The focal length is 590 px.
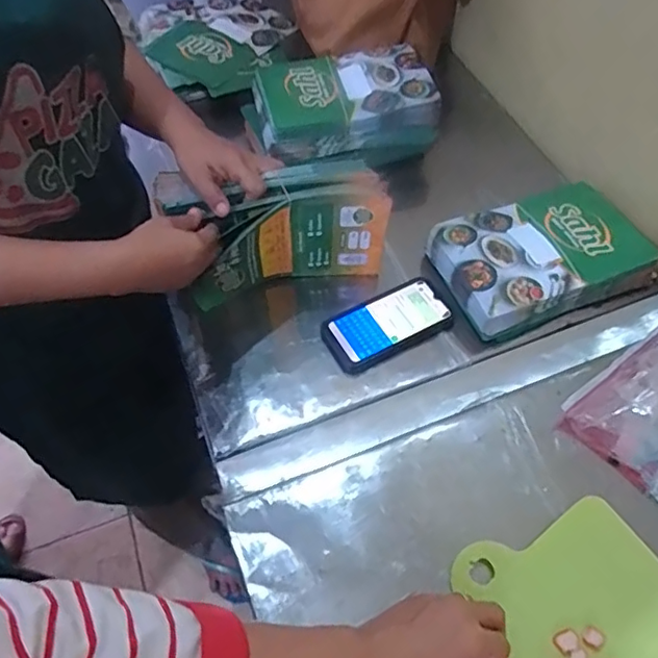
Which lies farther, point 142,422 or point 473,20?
point 473,20

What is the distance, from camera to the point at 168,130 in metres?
0.67

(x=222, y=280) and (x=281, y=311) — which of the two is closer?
(x=222, y=280)

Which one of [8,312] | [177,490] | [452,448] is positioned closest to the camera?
[452,448]

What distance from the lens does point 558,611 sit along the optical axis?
48.4cm

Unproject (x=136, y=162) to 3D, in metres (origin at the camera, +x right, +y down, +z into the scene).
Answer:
(-0.302, -0.261, 0.932)

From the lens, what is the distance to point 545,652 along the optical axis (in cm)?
46.8

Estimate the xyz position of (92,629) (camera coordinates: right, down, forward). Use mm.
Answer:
(-128, 162, 319)

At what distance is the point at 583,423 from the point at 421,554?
0.19m

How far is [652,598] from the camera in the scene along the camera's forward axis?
484 millimetres

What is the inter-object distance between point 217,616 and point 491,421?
0.32 m

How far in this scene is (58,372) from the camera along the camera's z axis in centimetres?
74.6

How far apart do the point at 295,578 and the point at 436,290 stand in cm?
40.5

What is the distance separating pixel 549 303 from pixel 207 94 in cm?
61.4

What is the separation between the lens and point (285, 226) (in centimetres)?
69.5

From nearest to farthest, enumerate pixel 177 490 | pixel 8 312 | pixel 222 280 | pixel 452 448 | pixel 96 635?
pixel 96 635, pixel 452 448, pixel 8 312, pixel 222 280, pixel 177 490

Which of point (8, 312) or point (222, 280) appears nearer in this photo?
point (8, 312)

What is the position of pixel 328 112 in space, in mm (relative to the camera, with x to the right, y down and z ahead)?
(-1, -310, 850)

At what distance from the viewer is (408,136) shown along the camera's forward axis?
34.76 inches

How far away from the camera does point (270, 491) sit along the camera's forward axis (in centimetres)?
54.9

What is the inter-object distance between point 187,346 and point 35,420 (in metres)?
0.26

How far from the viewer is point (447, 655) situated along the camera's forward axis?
1.286 ft

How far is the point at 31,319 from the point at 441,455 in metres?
0.47
